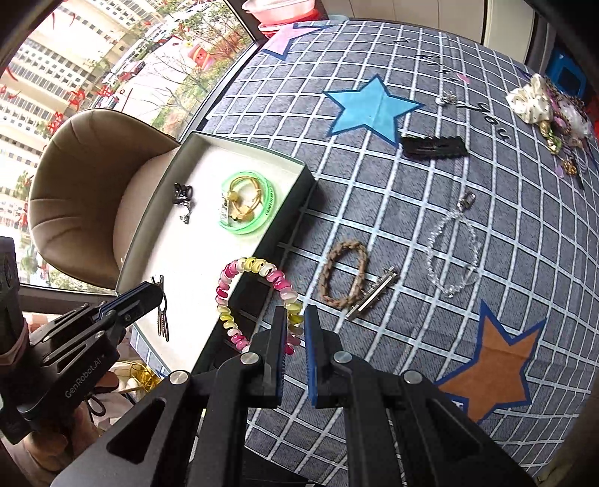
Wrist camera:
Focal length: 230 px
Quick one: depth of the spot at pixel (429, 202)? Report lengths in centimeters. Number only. 19.8
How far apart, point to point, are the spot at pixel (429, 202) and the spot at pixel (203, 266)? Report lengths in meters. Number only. 0.269
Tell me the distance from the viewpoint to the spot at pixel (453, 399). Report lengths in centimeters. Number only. 15.5
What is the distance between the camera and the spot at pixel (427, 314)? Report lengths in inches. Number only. 7.2
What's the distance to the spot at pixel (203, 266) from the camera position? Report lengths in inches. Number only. 10.8
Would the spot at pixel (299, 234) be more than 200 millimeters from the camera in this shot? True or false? true
